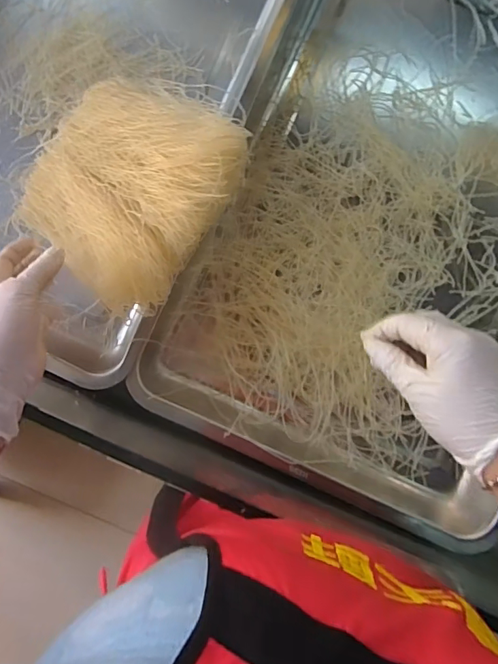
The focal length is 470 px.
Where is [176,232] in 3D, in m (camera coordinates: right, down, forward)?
(-0.064, -0.088, 0.399)

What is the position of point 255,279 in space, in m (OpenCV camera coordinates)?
(0.005, -0.060, 0.514)

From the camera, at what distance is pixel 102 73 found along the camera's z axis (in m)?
0.481

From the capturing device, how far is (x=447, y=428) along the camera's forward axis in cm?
33.3

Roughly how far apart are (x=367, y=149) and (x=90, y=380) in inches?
14.93

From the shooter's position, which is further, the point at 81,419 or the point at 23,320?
the point at 81,419

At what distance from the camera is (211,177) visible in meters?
0.385

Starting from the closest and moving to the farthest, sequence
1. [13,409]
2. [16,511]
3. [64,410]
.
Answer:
1. [13,409]
2. [64,410]
3. [16,511]

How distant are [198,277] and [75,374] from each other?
0.162m

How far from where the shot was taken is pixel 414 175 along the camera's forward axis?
1.704 ft

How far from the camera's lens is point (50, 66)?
1.562ft

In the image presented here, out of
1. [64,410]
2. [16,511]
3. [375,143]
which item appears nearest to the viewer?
[64,410]

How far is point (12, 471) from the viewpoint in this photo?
123.2 cm

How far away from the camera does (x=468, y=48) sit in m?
0.517

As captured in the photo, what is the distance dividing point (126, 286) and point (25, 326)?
9.4cm

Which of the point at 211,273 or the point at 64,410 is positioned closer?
the point at 64,410

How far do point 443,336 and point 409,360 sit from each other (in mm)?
32

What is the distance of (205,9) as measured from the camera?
48.7 cm

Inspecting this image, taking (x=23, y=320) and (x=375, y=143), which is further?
(x=375, y=143)

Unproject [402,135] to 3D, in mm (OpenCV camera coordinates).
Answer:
(164, -218, 517)

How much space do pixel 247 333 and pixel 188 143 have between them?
0.214m

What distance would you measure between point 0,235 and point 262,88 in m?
0.330

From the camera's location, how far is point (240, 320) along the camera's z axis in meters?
0.521
